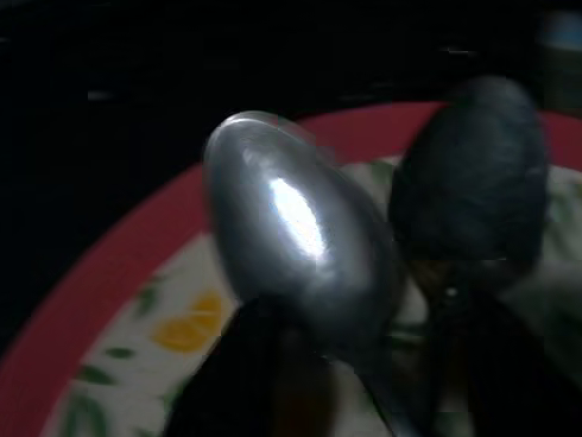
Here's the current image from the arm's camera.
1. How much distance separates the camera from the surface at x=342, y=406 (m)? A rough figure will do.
~0.11 m
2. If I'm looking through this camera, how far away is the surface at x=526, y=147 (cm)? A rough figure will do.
~12 cm
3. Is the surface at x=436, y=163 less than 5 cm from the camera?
No
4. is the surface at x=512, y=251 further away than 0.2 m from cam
No
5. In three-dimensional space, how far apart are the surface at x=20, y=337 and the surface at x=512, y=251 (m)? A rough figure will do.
~0.12 m
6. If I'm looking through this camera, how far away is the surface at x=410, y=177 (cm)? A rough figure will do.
~12 cm
